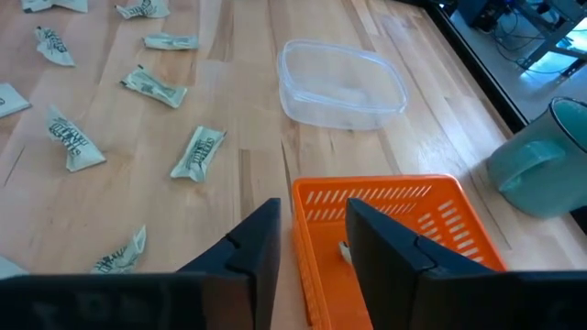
For a narrow frame that holds only half the photo, left or right, which half should go in so the part of the orange basket at (x=423, y=200) is included? Format: JSON

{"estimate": "right"}

From the camera's view, which side of the gripper is the teal cup not on, left or right? Format: JSON

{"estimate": "left"}

Between the teal cup and the image centre, which has the larger pixel x-coordinate, the centre or the object? Format: JSON

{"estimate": "the object"}

